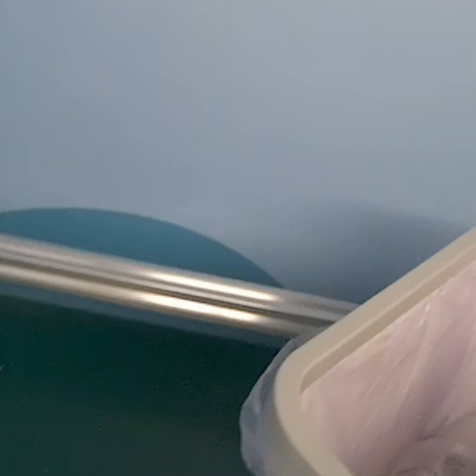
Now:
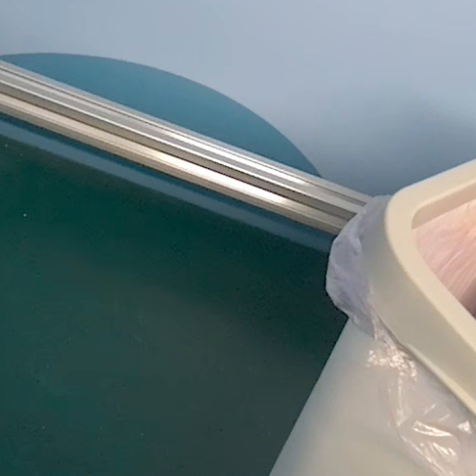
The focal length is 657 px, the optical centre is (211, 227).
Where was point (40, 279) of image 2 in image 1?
[21, 432]
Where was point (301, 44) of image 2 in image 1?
[239, 168]
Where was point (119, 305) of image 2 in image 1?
[100, 445]
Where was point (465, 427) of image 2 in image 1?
out of view
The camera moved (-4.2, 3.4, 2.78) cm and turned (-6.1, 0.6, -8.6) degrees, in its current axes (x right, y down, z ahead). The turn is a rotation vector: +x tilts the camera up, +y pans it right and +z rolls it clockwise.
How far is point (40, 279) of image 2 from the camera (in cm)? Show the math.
Same point in image 1: (21, 432)
Lens distortion: small, but non-square pixels can throw off triangulation
Depth: about 51.0 cm
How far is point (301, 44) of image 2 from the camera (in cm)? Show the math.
Same point in image 1: (239, 168)
Lens distortion: small, but non-square pixels can throw off triangulation
Depth: about 52.0 cm
